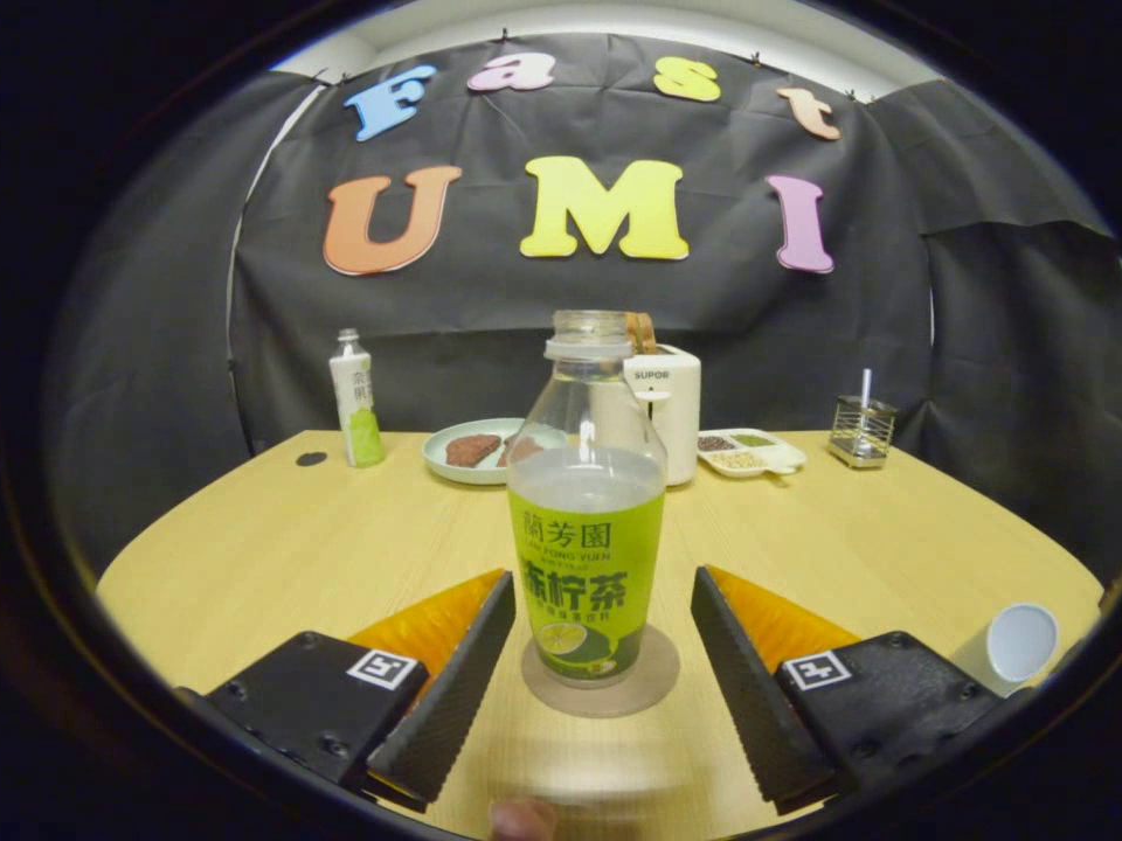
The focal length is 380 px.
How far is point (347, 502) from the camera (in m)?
0.354
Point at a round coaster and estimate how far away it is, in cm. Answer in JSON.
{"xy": [607, 702], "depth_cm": 14.9}
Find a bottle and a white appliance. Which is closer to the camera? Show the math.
Bottle: at (586, 463), depth ≈ 12.7 cm
White appliance: at (664, 375), depth ≈ 37.8 cm
Compare the depths: 12.7 < 37.8
Closer: bottle
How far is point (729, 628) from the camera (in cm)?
9.8
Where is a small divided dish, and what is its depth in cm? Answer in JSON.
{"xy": [742, 453], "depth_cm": 50.4}
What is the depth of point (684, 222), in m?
0.639
